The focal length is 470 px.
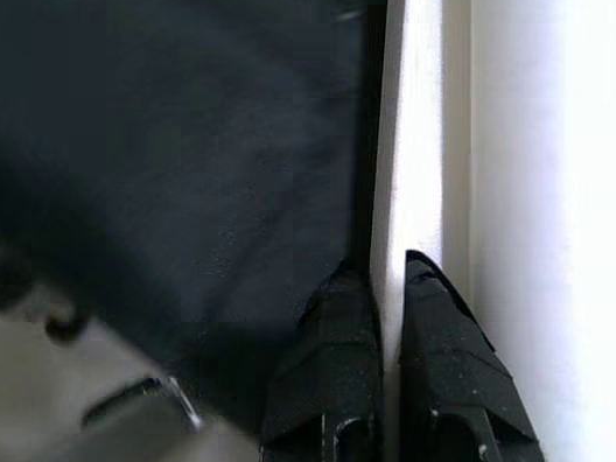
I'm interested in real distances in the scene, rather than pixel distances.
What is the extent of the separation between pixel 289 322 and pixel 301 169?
0.034 metres

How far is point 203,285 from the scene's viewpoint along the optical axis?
0.331 ft

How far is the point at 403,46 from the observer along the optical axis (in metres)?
0.091

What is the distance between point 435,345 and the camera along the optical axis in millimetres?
67

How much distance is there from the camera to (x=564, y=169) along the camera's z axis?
0.297 feet

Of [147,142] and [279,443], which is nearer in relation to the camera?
[279,443]

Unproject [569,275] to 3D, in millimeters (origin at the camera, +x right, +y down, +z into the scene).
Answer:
(49, 8, 87)

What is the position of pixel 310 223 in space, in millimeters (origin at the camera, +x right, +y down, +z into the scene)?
(1, -2, 104)

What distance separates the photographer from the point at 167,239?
0.339 feet

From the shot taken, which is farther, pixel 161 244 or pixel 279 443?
pixel 161 244

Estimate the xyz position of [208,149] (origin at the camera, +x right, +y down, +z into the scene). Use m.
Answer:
(-0.022, -0.018, 0.108)

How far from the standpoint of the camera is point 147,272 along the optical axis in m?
0.102

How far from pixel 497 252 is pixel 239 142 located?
0.061 metres

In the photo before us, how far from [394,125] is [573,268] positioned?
0.043 meters

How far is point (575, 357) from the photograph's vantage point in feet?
0.274

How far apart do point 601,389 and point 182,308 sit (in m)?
0.081

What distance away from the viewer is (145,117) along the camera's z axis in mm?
111

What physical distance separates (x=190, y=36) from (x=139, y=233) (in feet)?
0.166

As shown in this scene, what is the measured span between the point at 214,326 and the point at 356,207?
39 mm

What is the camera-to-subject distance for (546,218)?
0.294 ft

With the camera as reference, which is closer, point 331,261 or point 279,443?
point 279,443
